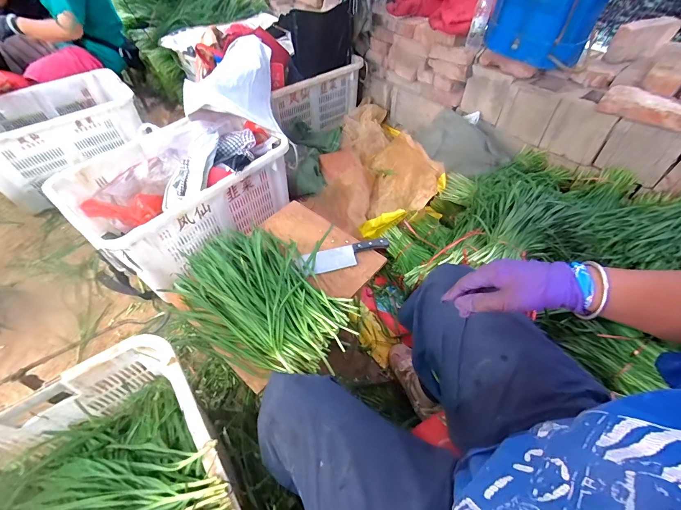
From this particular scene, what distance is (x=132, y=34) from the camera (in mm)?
2048

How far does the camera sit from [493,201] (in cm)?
94.6

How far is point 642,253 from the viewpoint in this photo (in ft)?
2.739

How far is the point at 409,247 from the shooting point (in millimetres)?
1048

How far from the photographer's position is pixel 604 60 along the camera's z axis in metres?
1.124

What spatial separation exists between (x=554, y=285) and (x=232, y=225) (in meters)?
0.977

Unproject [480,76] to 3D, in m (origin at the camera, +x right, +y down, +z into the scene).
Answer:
(0.587, -0.746, 1.325)

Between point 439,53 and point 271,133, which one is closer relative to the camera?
point 271,133

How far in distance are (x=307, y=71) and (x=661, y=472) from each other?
1.708 m

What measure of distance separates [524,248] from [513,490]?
0.596 meters

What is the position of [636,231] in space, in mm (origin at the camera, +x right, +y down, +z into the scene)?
(812, -65, 870)

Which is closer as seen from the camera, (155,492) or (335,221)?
(155,492)

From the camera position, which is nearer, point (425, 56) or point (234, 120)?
point (234, 120)

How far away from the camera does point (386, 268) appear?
1.146m

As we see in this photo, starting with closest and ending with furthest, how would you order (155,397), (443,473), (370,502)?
(370,502)
(443,473)
(155,397)

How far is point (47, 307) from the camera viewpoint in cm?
112.7

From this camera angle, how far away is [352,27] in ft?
5.302

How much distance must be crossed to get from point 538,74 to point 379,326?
1.138 meters

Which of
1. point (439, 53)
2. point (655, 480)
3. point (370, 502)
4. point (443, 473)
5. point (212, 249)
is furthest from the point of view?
point (439, 53)

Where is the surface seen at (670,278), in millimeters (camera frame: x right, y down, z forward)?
(348, 25, 334)

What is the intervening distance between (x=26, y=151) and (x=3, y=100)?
0.478 metres

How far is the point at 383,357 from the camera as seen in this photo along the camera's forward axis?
952 mm

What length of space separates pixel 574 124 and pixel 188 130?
4.669 ft
